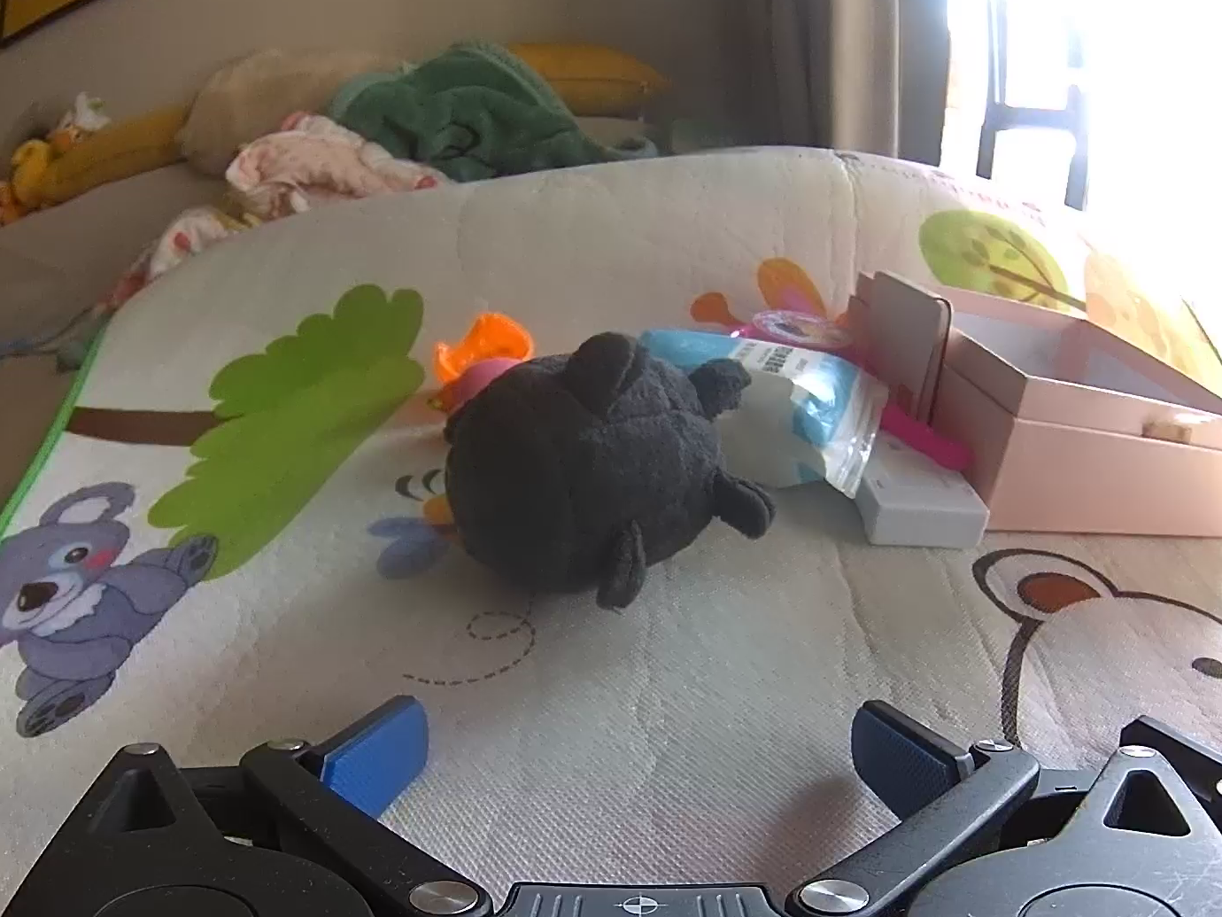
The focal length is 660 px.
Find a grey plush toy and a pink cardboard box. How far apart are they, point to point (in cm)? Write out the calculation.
Grey plush toy: pixel (583, 473), depth ≈ 16.7 cm
Pink cardboard box: pixel (1080, 432), depth ≈ 22.8 cm
Offset in the image plane ≈ 19.9 cm
Depth offset = 22.8 − 16.7 = 6.1 cm
Total distance = √(offset in the image plane² + depth offset²) = √(19.9² + 6.1²) = 20.8 cm
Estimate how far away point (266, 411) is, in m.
0.327
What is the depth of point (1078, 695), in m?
0.174
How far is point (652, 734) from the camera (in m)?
0.161
